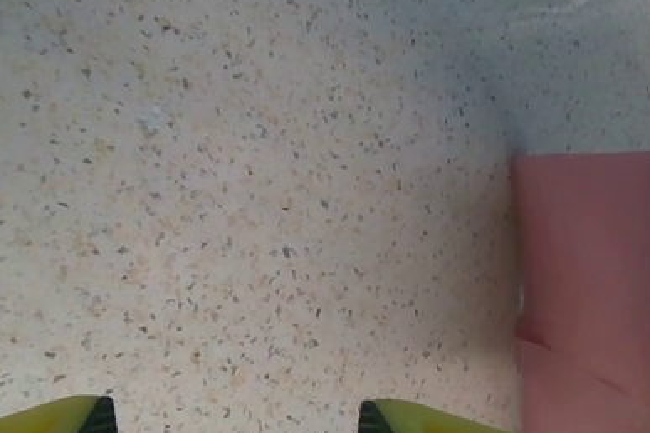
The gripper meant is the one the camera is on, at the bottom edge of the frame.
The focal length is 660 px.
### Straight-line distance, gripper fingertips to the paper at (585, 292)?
24.9 cm

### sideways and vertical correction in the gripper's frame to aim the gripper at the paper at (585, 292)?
15.3 cm to the right / 9.8 cm down

